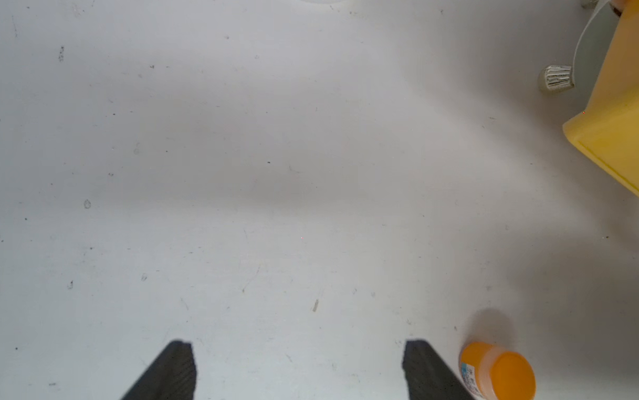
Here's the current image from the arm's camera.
The estimated depth of point column 306, row 244 from the camera is 26.4 centimeters.
Looking at point column 542, row 16 and point column 123, row 237, what sits nearer the lens is point column 123, row 237.
From the viewpoint of this photo, point column 280, row 336 is 25.0 centimeters away.
The photo places point column 367, row 69 at a depth of 30.0 centimeters.
From the viewpoint of this photo, point column 226, row 143 is 26.1 centimeters away.
The estimated distance from point column 226, row 143 to point column 367, row 69 is 13.6 centimeters.
A string stretched from point column 123, row 237 to point column 542, row 16 would measure 43.1 centimeters.
From the viewpoint of this photo, point column 272, row 136 is 27.1 centimeters away.
